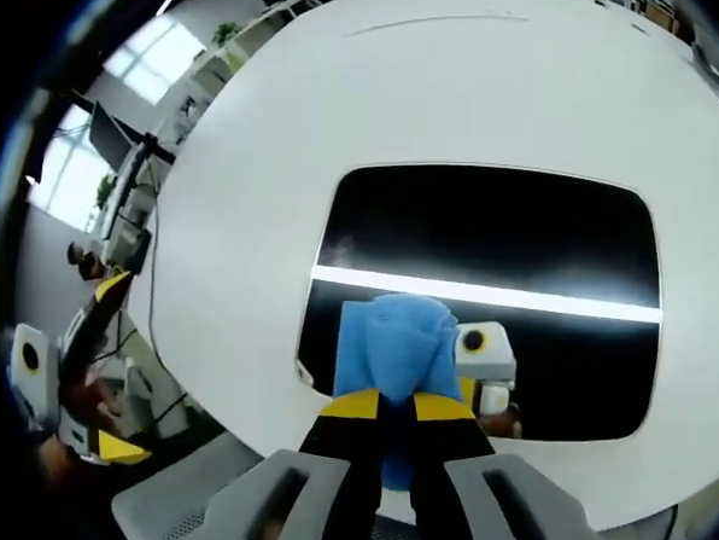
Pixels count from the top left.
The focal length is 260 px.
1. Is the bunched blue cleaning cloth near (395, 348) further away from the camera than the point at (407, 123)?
No.
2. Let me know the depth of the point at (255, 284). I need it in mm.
Estimated at 202 millimeters.
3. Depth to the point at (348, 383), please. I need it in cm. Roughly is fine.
Depth: 11 centimeters.
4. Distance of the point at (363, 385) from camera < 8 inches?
Yes.
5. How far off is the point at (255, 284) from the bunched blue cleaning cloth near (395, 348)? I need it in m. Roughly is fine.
~0.15 meters
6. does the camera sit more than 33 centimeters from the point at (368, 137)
No.
